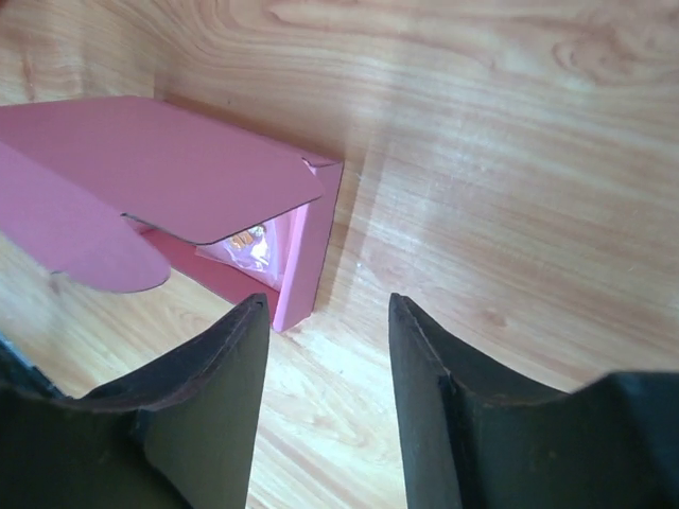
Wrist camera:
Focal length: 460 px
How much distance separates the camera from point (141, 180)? approx. 6 in
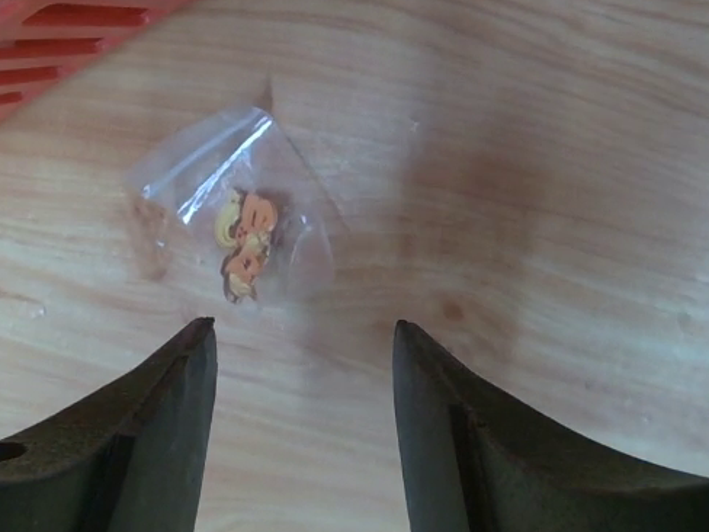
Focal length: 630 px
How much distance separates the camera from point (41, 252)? approx. 8 in
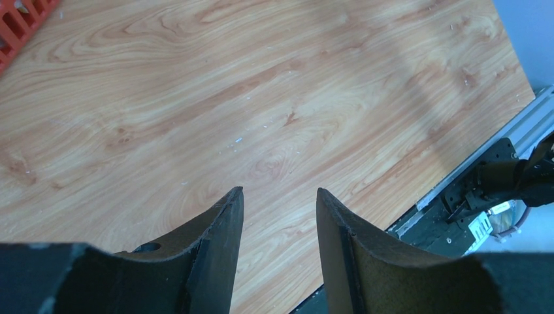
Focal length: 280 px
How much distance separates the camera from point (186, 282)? approx. 2 in
